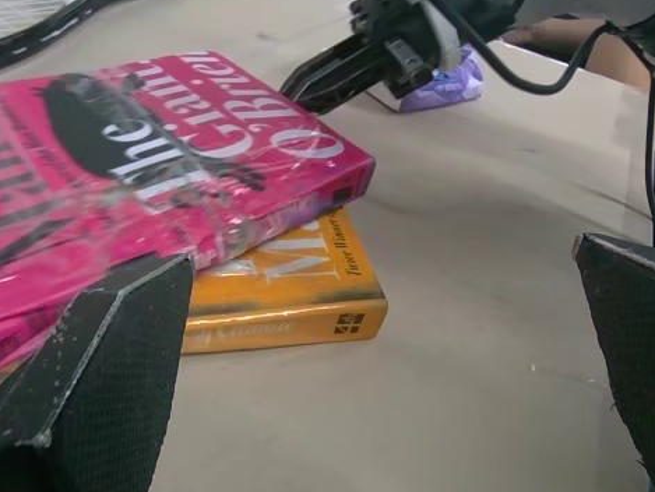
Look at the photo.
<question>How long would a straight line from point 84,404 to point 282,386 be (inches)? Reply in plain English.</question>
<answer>The vector from point 84,404 to point 282,386 has a length of 6.8 inches.</answer>
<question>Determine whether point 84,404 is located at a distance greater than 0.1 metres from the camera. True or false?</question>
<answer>false</answer>
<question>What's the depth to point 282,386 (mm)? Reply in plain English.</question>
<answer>The distance between the lens and point 282,386 is 231 millimetres.</answer>
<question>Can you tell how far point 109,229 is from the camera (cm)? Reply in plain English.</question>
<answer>Looking through the camera, point 109,229 is about 22.7 centimetres away.</answer>
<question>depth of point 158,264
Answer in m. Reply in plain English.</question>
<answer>The estimated depth of point 158,264 from the camera is 0.089 metres.</answer>
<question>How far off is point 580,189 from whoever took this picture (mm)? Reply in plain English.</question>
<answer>Point 580,189 is at a depth of 409 millimetres.</answer>
